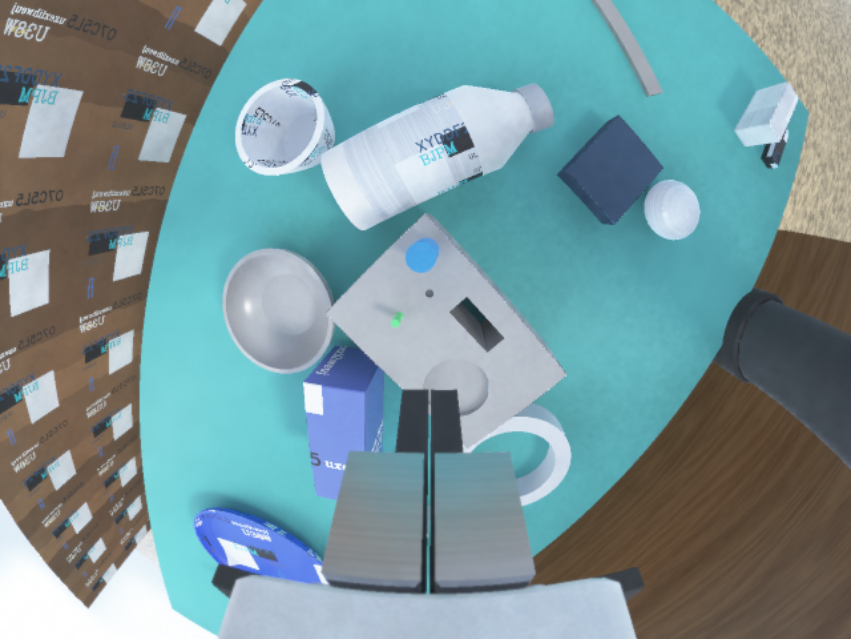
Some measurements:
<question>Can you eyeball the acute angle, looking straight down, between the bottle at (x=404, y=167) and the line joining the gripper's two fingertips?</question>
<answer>25 deg.</answer>
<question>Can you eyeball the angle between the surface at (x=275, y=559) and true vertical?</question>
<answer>90 deg.</answer>
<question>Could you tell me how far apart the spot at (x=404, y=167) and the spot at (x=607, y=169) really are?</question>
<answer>13 cm.</answer>
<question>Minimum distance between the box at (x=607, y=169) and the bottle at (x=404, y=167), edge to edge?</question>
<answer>3 cm.</answer>
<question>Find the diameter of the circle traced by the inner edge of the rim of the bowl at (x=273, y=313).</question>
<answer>9 cm.</answer>
